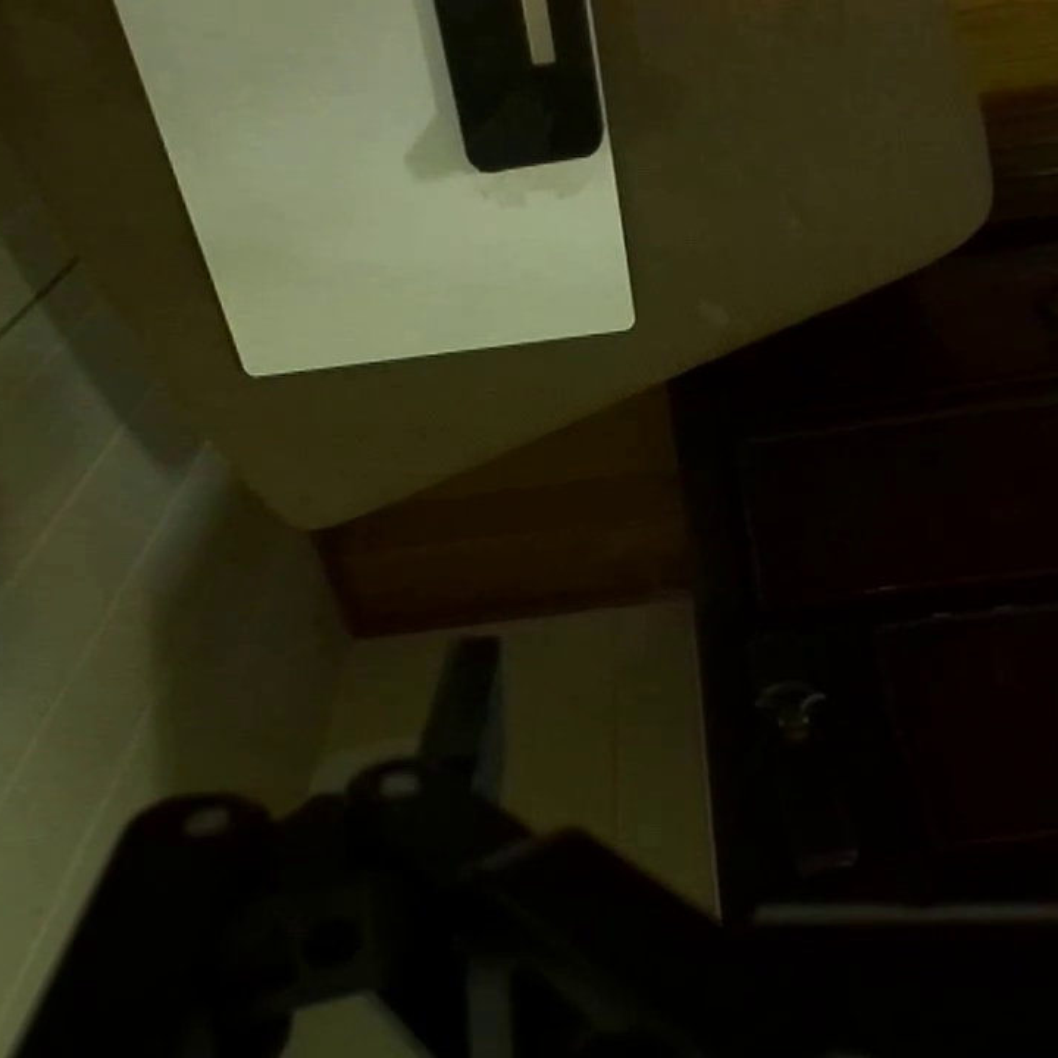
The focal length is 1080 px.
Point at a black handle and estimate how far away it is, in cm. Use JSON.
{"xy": [528, 105], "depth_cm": 43.3}
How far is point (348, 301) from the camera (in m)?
0.52
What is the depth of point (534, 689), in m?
1.16
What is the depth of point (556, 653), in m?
1.20
